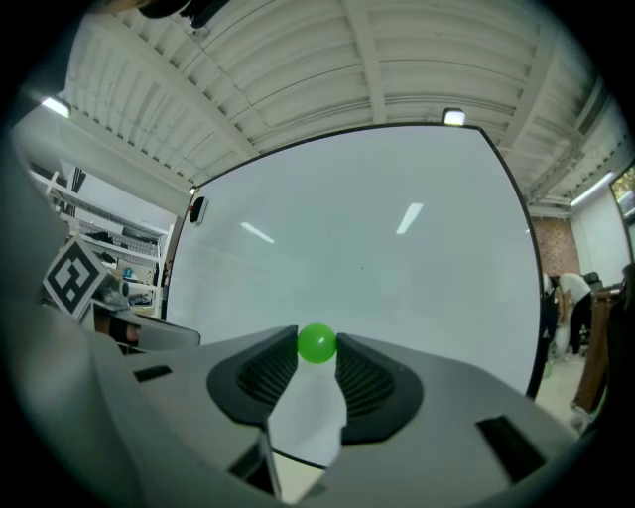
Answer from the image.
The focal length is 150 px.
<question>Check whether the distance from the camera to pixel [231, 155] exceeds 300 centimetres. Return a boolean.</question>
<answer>false</answer>
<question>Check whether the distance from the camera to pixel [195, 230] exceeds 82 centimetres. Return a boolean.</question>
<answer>false</answer>
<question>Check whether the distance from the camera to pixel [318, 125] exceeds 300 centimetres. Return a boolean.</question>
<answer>false</answer>
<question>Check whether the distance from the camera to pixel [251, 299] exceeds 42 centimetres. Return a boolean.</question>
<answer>false</answer>
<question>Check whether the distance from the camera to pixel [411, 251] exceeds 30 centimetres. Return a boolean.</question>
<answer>false</answer>
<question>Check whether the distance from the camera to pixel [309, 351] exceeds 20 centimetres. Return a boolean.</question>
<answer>false</answer>
